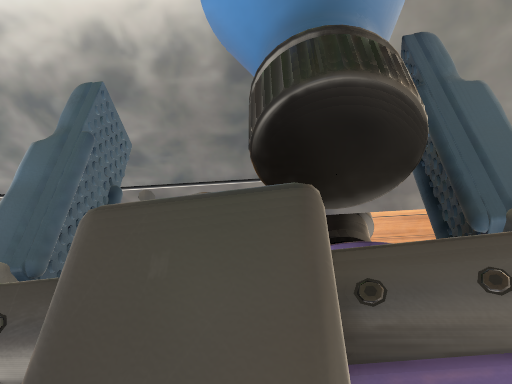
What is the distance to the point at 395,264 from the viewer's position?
0.071 m

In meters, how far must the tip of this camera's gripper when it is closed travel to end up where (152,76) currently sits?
0.191

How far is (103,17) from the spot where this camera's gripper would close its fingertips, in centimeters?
18.7

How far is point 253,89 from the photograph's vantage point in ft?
0.316

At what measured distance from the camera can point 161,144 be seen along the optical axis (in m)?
0.369

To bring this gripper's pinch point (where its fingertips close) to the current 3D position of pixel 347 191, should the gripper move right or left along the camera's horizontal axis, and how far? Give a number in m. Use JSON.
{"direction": "right", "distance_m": 0.019}

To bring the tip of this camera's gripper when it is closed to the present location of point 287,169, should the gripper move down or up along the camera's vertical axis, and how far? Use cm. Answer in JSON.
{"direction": "down", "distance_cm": 2.8}

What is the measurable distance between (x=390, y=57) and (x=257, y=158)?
0.100 ft

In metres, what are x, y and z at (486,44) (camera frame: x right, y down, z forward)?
(0.155, -0.099, 0.310)

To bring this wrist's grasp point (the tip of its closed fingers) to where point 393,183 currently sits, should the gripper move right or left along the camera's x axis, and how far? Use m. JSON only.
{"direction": "right", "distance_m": 0.029}

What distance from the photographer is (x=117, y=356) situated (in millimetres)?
44

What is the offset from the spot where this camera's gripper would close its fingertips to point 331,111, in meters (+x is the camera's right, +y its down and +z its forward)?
(0.014, 0.018, -0.074)

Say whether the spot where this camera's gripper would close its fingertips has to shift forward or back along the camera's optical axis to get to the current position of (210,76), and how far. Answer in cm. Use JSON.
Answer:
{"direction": "forward", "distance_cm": 17.0}

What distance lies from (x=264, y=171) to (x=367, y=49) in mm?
29

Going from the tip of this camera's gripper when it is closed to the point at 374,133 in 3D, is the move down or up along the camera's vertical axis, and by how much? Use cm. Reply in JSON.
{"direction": "down", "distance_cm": 2.2}

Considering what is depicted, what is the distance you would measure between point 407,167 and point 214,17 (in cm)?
7.8

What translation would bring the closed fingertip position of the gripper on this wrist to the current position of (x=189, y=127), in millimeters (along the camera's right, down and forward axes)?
(-51, -17, 202)

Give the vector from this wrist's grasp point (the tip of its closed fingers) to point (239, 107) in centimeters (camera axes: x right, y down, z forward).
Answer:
(-1.2, -3.1, 18.9)

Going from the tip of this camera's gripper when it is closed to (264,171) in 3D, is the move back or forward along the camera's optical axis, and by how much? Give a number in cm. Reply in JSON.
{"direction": "back", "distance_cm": 6.4}

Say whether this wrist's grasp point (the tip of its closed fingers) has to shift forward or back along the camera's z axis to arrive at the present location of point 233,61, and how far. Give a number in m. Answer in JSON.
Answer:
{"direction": "forward", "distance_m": 0.162}
